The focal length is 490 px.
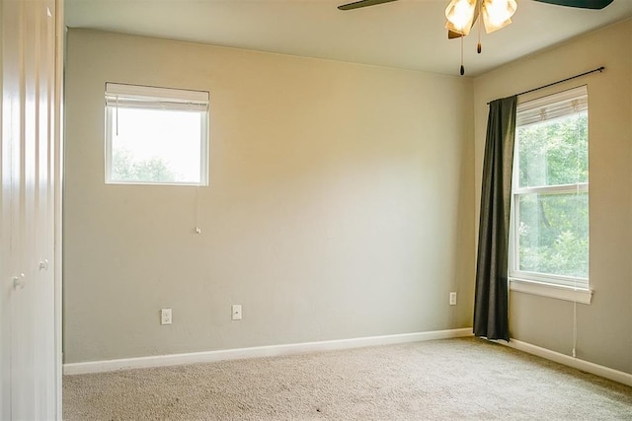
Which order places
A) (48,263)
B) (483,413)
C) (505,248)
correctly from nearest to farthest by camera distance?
(48,263) < (483,413) < (505,248)

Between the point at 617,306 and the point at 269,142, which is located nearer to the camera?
the point at 617,306

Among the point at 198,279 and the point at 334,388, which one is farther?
the point at 198,279

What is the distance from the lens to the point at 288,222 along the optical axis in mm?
3828

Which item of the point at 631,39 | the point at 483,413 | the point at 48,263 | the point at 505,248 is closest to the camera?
the point at 48,263

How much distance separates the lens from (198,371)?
3.32m

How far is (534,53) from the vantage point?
3.79m

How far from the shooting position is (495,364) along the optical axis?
3.53 meters

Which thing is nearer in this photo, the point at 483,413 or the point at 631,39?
the point at 483,413

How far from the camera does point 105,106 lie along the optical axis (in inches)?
132

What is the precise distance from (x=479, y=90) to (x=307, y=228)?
2027mm

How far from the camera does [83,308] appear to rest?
3299mm

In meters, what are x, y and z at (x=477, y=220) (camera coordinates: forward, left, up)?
(4.43, -1.46, -0.09)

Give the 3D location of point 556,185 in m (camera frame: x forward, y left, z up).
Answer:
(3.65, -1.79, 0.18)

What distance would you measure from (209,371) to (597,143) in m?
3.06

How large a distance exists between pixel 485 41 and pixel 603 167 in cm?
119

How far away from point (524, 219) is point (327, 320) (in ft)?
5.88

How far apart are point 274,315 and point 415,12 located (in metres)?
2.36

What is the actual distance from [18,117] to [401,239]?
10.8 feet

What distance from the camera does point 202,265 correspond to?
3.58 m

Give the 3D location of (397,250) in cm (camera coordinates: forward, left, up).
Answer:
(418, -70, -35)

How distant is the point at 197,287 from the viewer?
11.7ft

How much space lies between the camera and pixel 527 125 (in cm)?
391
